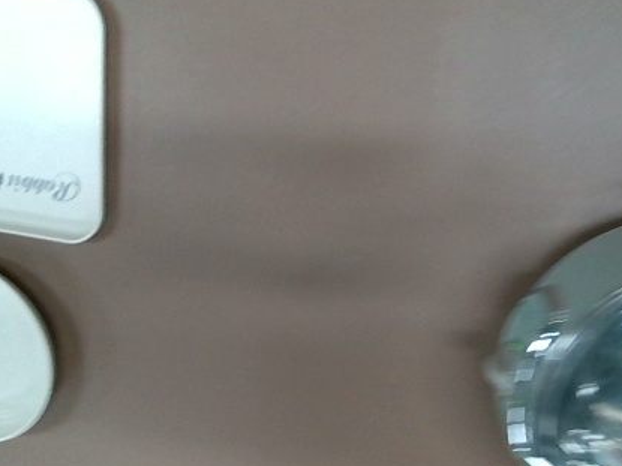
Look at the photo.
The depth of the spot at 561,12 is 0.417 m.
The spot at 358,250 lies at roughly 0.494 m from the camera.
The z-distance from the camera to the spot at 123,147 is 0.532 m.
The distance between the lens and the spot at 293,222 is 0.505 m.
The estimated depth of the spot at 435,87 from the camera is 0.451 m.
Relative to the camera, the spot at 511,5 sits at a depth of 0.425 m.
The distance from the camera to the spot at 210,113 comes out to 0.504 m.
